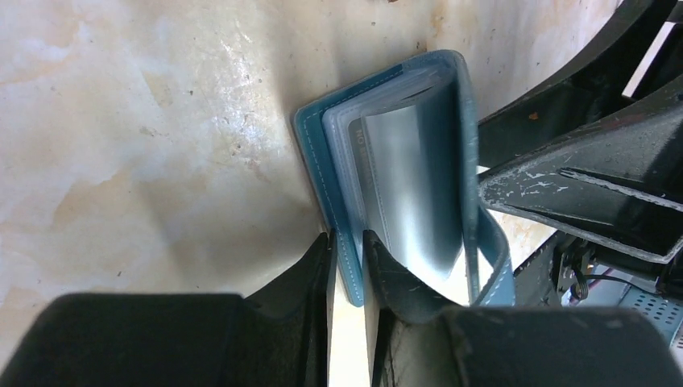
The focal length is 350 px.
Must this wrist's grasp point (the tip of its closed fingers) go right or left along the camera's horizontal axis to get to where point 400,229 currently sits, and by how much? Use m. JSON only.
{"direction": "right", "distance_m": 0.024}

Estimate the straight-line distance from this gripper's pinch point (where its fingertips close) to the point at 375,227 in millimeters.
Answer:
14

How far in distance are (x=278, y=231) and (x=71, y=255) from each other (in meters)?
0.065

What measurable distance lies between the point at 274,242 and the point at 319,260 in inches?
1.49

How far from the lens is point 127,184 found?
0.100 m

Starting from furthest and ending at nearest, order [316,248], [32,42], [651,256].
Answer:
[651,256] → [316,248] → [32,42]

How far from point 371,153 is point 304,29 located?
5.1 cm

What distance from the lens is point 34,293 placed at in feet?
0.303

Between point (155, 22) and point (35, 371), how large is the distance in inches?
3.61

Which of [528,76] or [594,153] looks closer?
[594,153]

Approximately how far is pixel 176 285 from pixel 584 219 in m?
0.163

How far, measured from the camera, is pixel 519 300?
32.4 centimetres

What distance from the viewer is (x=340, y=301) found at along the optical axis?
17.1cm

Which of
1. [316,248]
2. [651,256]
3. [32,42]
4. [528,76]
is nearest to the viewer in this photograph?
[32,42]

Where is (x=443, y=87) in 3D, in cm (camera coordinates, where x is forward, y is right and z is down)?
(14.1, 3.9, -4.3)

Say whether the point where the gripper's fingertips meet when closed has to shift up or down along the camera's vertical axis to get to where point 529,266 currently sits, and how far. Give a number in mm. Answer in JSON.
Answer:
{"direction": "down", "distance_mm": 48}

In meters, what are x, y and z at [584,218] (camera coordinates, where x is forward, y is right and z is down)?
(0.148, 0.102, 0.011)

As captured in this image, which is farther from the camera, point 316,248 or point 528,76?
point 528,76

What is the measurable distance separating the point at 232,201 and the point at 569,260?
372 millimetres

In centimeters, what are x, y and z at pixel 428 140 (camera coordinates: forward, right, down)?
(14.2, 3.3, -2.2)

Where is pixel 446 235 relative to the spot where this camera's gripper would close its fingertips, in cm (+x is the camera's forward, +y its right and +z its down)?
(1.7, 4.7, 0.1)

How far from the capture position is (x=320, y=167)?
0.136 m

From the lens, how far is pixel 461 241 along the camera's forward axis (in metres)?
0.177

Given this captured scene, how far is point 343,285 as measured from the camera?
0.169 m

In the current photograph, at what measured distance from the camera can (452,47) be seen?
0.173 meters

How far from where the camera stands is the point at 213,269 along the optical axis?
0.124m

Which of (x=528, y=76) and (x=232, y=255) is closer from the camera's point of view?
(x=232, y=255)
